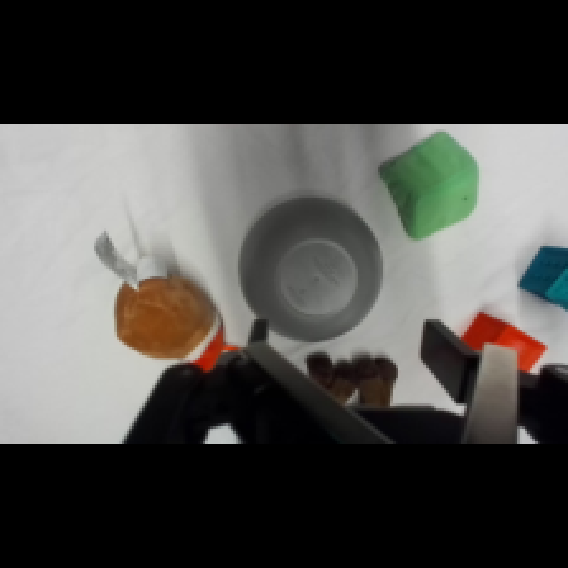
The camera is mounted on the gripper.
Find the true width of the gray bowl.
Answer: 15.6 cm.
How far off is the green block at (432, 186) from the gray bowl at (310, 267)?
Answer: 16.0 cm.
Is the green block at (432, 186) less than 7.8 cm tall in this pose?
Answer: Yes.
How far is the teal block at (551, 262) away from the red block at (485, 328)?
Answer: 11.0 cm.
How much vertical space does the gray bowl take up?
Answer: 7.0 cm.
